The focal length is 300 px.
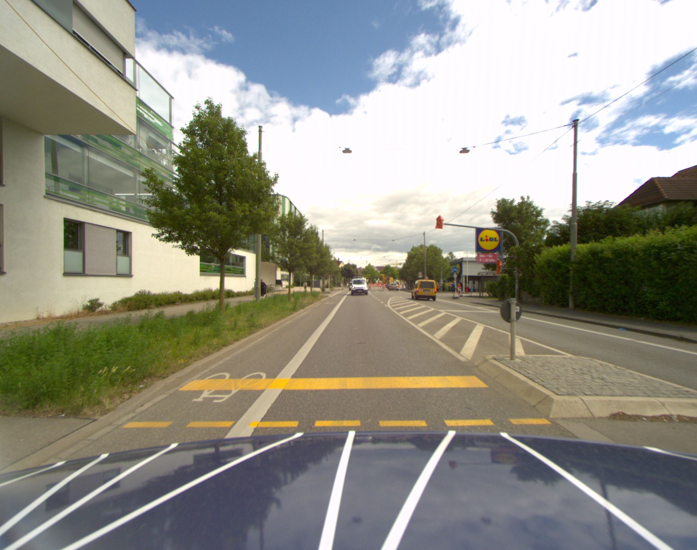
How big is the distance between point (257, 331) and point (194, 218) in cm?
481

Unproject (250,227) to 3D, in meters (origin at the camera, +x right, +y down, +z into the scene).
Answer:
(-3.13, -1.52, 9.62)

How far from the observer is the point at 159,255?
1752 cm

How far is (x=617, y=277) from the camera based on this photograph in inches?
496

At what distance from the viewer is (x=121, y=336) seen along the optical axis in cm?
548

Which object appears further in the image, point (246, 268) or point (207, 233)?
point (246, 268)

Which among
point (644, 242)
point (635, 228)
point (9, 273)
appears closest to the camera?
point (9, 273)

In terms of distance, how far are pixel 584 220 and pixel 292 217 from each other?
19.0 m

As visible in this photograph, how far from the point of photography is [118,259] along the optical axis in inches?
581

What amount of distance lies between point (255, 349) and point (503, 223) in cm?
3172

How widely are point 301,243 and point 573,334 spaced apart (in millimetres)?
15855

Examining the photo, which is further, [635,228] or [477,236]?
[477,236]

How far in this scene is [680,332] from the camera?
897cm

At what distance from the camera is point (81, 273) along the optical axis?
498 inches

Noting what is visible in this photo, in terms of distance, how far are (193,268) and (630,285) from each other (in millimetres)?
24470

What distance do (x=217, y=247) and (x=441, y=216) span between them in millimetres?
16008

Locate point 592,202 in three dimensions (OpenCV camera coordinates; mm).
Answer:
(15651, -4618, 18828)

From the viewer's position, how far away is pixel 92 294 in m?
13.1

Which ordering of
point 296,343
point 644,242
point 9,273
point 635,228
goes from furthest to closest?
point 635,228 > point 644,242 > point 9,273 > point 296,343

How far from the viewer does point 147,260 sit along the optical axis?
54.4 ft

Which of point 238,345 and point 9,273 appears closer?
point 238,345

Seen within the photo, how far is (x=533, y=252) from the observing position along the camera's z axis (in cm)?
1976

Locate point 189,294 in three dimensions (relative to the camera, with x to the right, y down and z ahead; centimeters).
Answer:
(-1096, 136, 2062)
